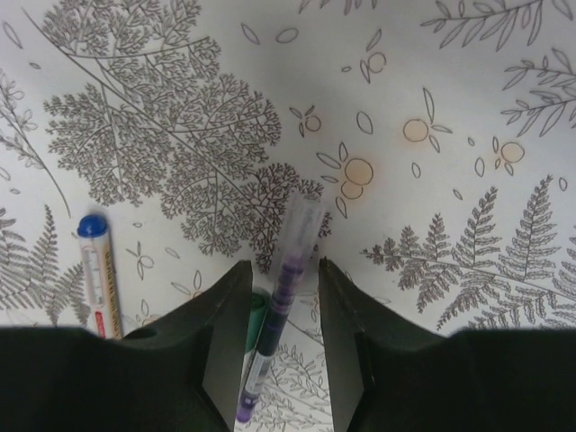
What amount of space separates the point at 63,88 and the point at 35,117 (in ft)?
0.063

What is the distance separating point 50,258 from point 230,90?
0.126 metres

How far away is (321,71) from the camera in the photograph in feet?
0.385

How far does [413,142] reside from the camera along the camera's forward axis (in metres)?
0.124

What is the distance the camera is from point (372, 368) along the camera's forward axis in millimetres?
56

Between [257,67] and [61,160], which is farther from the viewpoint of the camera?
[61,160]

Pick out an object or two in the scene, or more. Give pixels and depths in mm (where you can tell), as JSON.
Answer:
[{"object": "blue cap", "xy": [92, 226], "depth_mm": 149}, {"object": "clear cap", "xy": [301, 236]}]

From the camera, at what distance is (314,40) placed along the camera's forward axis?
4.47 inches

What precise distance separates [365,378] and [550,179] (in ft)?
0.359

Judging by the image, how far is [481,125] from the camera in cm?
11.8

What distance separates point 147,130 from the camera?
0.135 metres

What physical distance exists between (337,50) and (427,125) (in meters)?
0.039

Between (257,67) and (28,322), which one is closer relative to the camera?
(257,67)

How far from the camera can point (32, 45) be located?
12.7 centimetres

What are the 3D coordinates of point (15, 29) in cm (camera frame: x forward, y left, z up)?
(12.5, 9.7, 6.8)

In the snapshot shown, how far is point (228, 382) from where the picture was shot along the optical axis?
9.1 centimetres

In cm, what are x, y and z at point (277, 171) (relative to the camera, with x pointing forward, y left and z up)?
(13.5, 0.4, 1.9)
